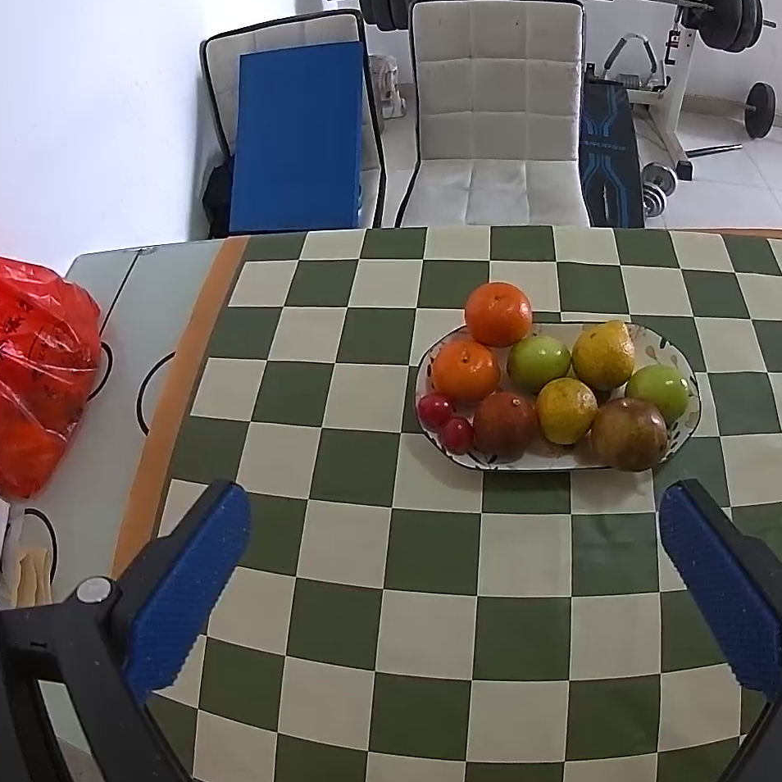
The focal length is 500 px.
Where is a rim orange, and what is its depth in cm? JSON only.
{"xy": [497, 313], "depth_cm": 45.4}
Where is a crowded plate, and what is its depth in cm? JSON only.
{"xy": [682, 420], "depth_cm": 43.8}
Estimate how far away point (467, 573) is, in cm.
39.1
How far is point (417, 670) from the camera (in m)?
0.343
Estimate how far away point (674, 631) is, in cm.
34.3
